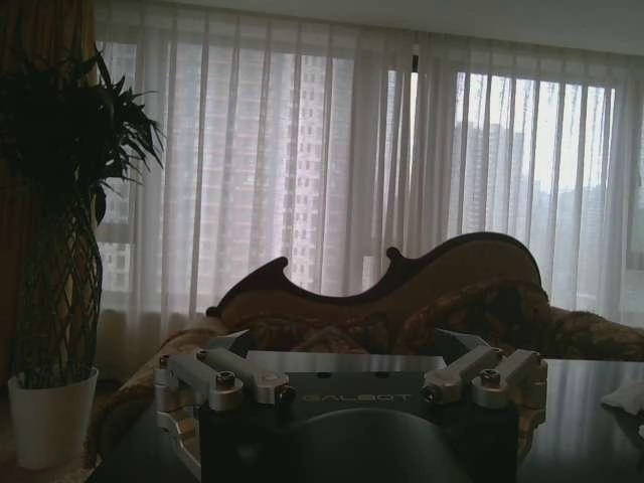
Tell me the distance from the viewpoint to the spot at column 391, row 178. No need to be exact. Close to 2.5 m.
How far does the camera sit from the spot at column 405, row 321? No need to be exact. 1.8 m.
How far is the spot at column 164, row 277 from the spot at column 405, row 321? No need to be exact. Straight line: 1.5 m.
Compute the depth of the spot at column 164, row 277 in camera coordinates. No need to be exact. 2.4 m or so.
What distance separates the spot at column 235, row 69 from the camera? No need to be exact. That's 2.4 m.
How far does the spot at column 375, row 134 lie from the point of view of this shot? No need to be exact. About 2.5 m from the camera.
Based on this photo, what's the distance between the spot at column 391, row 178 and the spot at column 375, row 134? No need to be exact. The distance is about 0.3 m.
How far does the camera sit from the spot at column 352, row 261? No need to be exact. Roughly 2.5 m.
